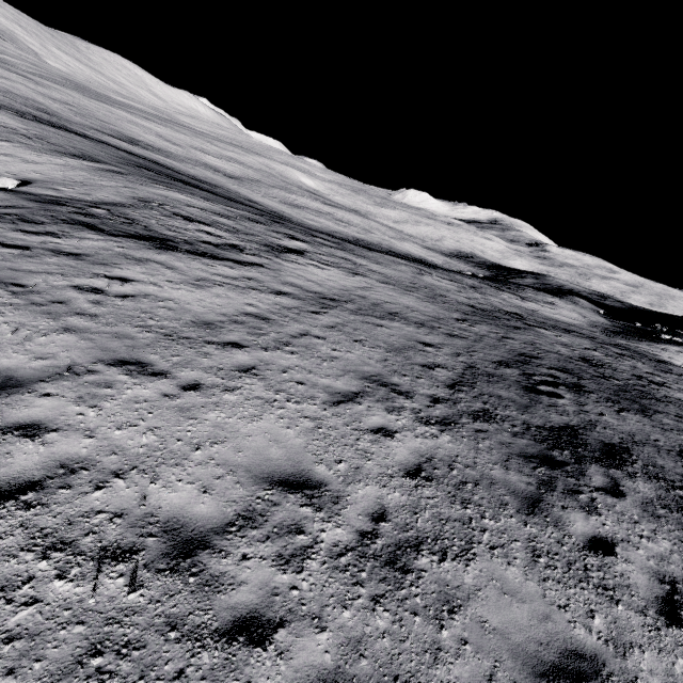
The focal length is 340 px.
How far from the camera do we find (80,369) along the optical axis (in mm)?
6117

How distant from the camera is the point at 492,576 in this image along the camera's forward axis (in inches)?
194

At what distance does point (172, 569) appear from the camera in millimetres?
3936

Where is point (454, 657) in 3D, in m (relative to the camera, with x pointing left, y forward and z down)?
(-1.30, 3.94, 3.65)

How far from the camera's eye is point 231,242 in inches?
637

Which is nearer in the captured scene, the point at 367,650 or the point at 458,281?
the point at 367,650

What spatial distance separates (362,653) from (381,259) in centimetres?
2432

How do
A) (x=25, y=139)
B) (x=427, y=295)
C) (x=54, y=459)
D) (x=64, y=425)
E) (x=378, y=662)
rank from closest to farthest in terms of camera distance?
(x=378, y=662), (x=54, y=459), (x=64, y=425), (x=427, y=295), (x=25, y=139)

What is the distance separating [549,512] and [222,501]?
18.8 ft

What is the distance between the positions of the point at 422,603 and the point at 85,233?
14247mm

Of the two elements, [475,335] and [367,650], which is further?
[475,335]

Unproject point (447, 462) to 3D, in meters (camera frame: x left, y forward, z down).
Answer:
(-2.13, 6.86, 2.43)

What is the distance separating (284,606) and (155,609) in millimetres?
1363

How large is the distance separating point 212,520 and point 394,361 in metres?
6.87

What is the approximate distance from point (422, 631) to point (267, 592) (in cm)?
191

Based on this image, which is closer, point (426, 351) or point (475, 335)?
point (426, 351)

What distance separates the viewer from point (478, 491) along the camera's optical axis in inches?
250

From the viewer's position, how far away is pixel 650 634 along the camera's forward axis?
4.75 m

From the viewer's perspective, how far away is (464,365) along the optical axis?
1172 centimetres

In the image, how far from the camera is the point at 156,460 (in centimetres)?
504

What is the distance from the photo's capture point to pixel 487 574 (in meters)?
4.94

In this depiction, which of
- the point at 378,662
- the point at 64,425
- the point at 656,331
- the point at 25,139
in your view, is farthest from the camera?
the point at 656,331

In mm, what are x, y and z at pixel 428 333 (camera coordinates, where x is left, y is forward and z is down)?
(-3464, 13602, -319)
